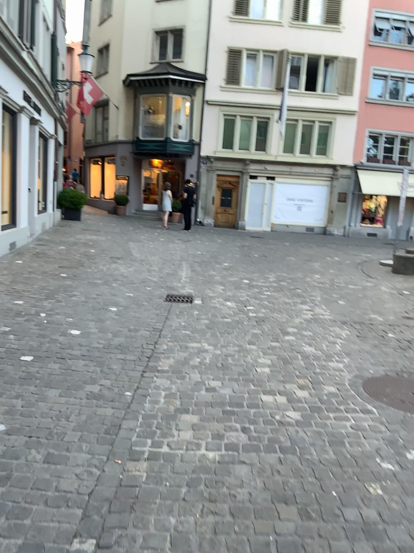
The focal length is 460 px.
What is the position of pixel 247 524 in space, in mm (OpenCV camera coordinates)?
(172, 1045, 1896)

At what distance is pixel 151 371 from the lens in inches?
137

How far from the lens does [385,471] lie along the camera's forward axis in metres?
2.35

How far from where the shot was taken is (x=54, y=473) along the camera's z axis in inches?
85.1

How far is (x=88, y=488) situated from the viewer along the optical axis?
6.82 ft

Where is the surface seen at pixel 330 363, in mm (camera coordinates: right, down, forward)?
(1043, 778, 3883)

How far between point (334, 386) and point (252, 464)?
1280 millimetres

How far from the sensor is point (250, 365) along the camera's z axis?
3.75m

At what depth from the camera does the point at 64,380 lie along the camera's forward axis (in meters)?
3.18

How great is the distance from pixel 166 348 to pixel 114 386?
3.10 feet

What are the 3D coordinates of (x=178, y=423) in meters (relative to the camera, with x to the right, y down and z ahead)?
(-0.16, 0.90, 2.73)

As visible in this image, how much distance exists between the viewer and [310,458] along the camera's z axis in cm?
244

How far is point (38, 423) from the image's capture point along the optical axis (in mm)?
2590

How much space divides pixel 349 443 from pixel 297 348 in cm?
163

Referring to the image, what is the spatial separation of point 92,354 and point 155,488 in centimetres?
177

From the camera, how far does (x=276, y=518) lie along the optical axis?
1.94 metres

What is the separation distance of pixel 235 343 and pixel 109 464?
2.16 meters
